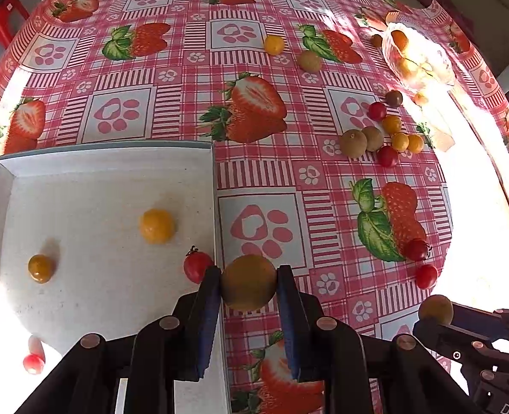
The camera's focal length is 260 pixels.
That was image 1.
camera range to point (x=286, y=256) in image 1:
0.198m.
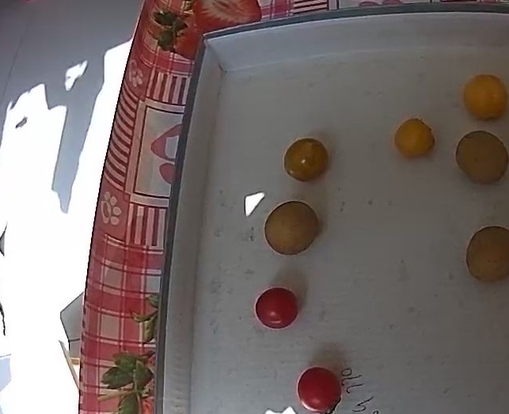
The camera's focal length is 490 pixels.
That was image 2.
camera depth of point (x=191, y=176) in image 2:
0.269m.
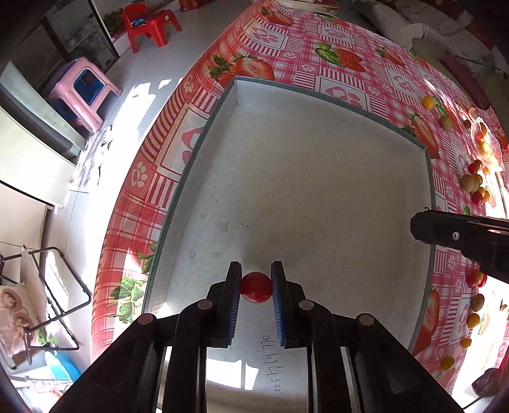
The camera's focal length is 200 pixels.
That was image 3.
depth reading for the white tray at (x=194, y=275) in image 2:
0.259m.
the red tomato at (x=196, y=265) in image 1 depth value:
0.168m.
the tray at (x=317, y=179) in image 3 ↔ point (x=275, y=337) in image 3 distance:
0.131m.
